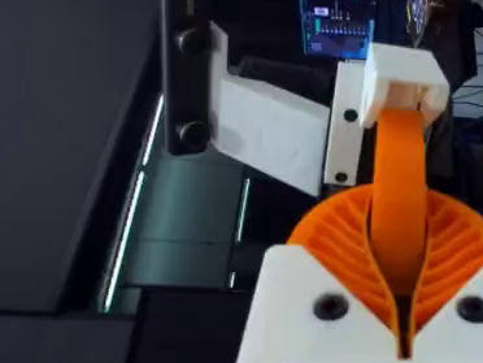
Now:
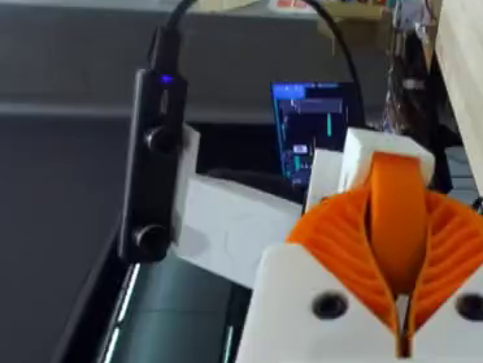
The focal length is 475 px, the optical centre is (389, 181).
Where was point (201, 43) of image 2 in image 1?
out of view
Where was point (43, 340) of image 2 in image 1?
[77, 181]
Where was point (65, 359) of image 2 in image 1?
[98, 200]
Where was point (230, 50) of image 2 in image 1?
out of view
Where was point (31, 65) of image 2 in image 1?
out of view
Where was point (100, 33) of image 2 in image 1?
out of view
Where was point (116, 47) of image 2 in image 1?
out of view
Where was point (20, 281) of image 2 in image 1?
[49, 125]
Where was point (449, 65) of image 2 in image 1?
out of view
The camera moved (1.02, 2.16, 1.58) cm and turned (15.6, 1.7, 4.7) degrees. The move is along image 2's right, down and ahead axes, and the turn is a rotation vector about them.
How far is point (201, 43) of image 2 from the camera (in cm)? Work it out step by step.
Same point in image 1: out of view, so can't triangulate
Depth by eye ≈ 276.1 cm
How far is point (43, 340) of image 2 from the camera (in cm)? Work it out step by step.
Same point in image 1: (77, 181)
Lens distortion: small
Without the rotation = (77, 181) rotated by (-15.6, -1.7, -4.7) degrees = (48, 344)
Parallax in x = 48 - 43 = 5 px, too small to triangulate
Depth by eye ≈ 216.0 cm
